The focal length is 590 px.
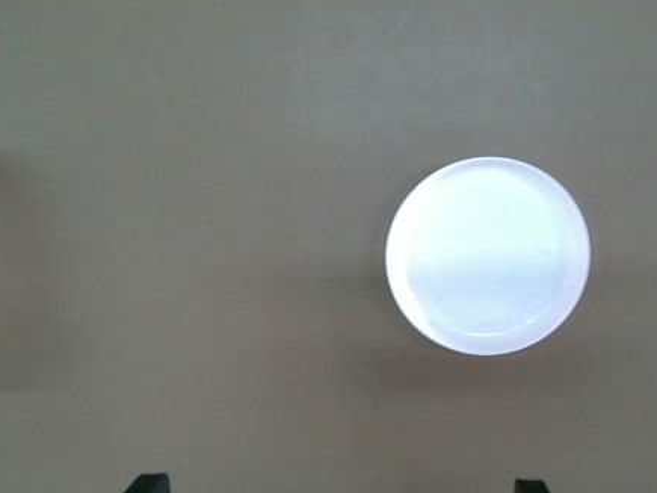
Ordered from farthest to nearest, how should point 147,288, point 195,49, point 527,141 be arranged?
point 147,288 > point 195,49 > point 527,141

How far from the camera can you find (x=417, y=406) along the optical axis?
58.1cm

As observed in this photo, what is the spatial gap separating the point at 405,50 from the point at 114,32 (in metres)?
0.277

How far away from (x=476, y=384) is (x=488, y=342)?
5.1 centimetres

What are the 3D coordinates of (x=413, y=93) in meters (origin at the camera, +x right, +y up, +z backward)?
(0.079, 0.141, -0.540)

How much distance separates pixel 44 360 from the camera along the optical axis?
0.650 meters

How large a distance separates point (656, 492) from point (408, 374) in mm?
279

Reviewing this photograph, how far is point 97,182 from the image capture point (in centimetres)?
60.9

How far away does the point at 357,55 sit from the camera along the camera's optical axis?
54.5cm

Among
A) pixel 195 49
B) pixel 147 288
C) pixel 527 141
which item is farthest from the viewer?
pixel 147 288

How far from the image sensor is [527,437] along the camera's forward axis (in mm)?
564

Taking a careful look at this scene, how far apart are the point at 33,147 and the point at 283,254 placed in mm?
271

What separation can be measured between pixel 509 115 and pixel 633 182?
0.129 m

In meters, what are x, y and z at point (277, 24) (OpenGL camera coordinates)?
(-0.046, 0.203, -0.555)

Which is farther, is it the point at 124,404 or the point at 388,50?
the point at 124,404

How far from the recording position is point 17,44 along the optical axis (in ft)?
1.980

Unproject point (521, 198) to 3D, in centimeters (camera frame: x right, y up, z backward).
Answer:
(17.9, 4.4, -53.0)

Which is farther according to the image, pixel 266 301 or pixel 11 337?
pixel 11 337

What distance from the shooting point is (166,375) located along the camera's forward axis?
0.627 meters

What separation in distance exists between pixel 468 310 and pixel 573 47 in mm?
256

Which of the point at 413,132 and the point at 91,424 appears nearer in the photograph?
the point at 413,132

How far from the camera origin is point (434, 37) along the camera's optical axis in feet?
1.738

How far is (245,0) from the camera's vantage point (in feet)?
1.827
